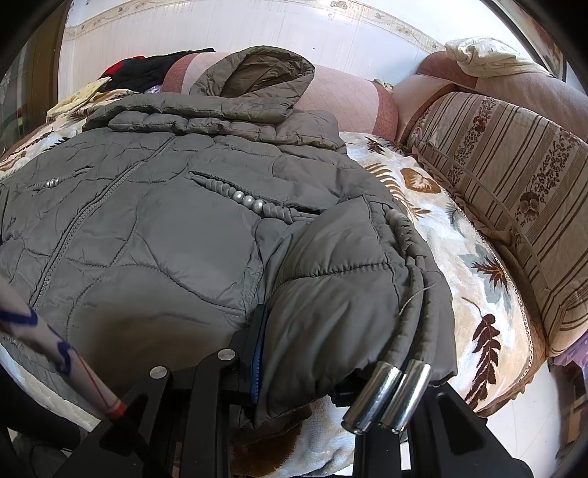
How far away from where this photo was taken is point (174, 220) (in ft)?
0.435

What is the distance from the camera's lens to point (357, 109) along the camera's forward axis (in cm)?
58.0

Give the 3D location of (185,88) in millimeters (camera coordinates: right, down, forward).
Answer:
(-326, -510, 499)

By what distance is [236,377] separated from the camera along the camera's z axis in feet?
0.220

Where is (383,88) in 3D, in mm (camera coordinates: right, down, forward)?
(353, -629, 630)

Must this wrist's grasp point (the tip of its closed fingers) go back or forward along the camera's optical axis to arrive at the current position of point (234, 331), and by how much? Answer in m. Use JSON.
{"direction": "back", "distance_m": 0.032}

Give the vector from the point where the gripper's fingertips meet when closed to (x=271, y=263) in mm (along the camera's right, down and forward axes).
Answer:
(-12, -31, 1)

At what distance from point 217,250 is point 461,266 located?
279mm

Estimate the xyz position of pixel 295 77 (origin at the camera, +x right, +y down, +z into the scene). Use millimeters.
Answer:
(14, -469, 466)

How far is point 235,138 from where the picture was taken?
0.884ft

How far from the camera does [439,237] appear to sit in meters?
0.262

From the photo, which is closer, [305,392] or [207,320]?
[305,392]

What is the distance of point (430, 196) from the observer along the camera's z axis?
1.244 ft

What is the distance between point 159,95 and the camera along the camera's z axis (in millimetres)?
263

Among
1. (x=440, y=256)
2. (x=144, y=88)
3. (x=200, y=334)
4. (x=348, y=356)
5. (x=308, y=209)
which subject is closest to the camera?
(x=348, y=356)

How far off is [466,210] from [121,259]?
56.2 cm

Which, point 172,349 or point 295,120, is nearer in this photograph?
point 172,349

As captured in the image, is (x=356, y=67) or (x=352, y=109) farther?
(x=356, y=67)

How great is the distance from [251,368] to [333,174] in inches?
8.59

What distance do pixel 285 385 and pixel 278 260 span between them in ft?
0.242

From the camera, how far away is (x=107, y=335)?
7.3cm

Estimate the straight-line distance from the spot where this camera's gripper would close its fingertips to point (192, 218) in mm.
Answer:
90

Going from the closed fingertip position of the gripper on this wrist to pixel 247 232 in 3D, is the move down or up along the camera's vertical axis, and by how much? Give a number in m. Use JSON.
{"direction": "up", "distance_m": 0.050}

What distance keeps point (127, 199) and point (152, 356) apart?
123 mm

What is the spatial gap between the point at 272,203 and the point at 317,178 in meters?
0.072

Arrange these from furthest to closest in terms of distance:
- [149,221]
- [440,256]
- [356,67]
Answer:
[356,67], [440,256], [149,221]

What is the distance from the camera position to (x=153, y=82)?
1.693ft
